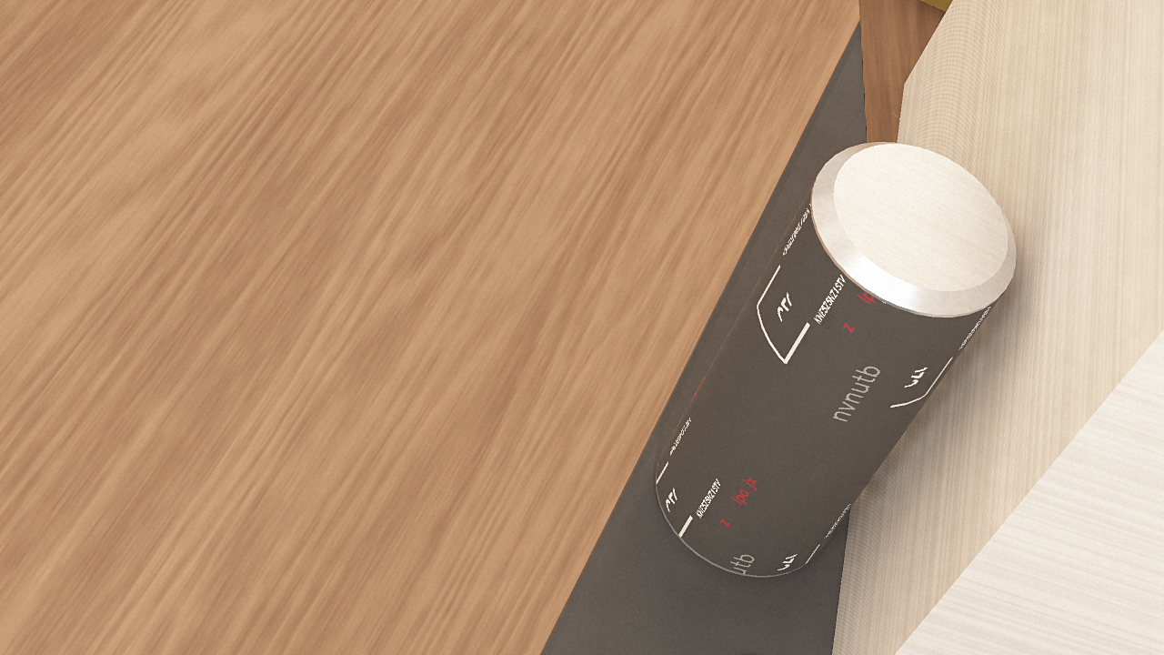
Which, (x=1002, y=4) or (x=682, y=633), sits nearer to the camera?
(x=682, y=633)

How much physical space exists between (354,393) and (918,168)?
1.131 metres

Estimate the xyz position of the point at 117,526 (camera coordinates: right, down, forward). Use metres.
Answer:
(-0.323, 0.138, 1.509)

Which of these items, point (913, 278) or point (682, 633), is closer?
point (913, 278)

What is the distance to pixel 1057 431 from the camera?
47.8 centimetres

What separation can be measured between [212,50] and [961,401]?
1.321 metres

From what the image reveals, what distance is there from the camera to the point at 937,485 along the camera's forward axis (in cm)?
55.5

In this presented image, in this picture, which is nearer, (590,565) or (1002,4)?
(590,565)

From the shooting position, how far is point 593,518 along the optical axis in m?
1.623

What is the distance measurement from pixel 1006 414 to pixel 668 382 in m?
1.201

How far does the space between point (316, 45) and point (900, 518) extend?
1318 millimetres

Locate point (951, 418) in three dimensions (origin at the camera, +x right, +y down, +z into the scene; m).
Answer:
(0.096, 0.024, 0.562)

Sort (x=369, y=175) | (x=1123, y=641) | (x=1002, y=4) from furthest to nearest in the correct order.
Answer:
(x=369, y=175) > (x=1002, y=4) > (x=1123, y=641)

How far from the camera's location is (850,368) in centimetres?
52.8

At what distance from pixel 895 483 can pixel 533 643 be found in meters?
0.975

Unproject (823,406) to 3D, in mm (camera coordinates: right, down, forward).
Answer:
(60, 20, 542)

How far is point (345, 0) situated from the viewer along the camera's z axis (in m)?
1.866

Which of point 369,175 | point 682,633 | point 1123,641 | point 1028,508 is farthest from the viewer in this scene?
point 369,175

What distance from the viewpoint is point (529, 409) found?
1.665m

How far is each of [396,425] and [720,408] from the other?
42.04 inches

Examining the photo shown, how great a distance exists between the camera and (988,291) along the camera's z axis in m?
0.515

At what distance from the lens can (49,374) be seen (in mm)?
1566

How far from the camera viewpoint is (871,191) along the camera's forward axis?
0.522m
